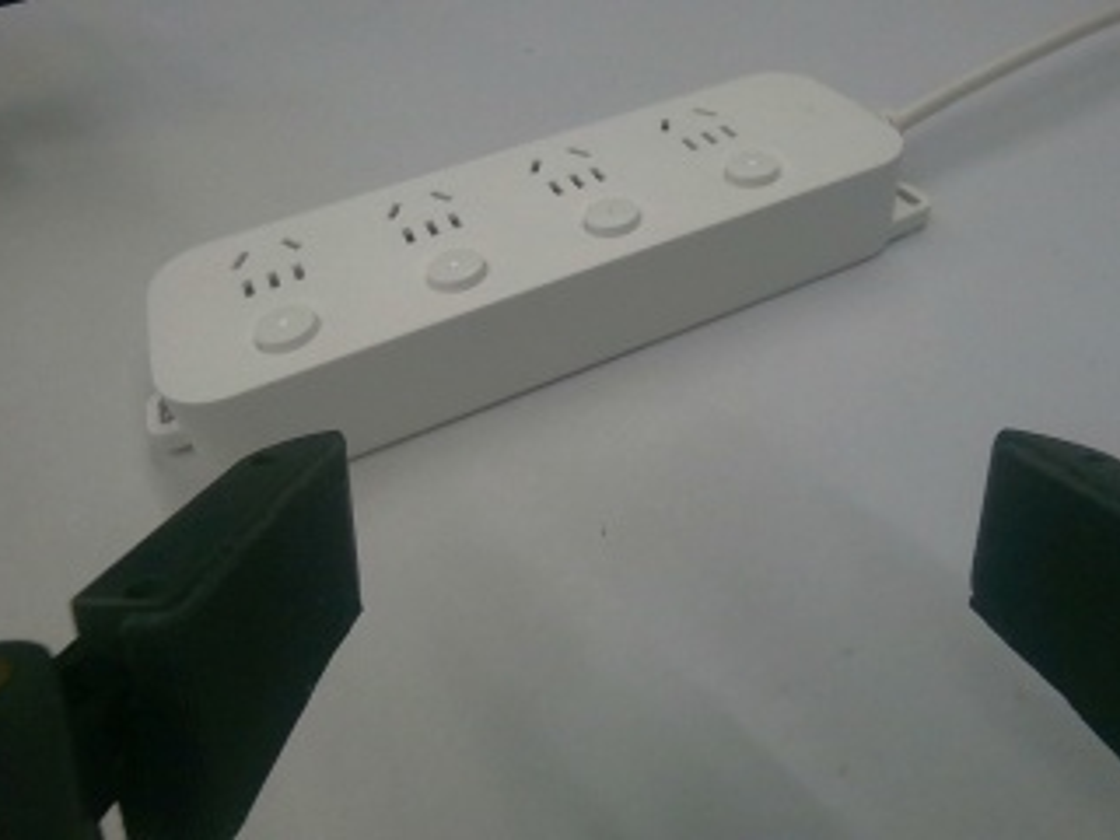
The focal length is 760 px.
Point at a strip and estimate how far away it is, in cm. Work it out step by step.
Location: (523, 246)
Edges: (155, 387), (897, 158)
Span in the image = √((897 - 155)² + (387 - 158)²) = 777 px
Actual span ≈ 19.4 cm
Distance = focal length × actual span / span in the image = 760 × 19.4 / 777 = 19.0 cm
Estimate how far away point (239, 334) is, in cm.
17.9
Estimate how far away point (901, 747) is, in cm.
13.3
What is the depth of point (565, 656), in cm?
15.0
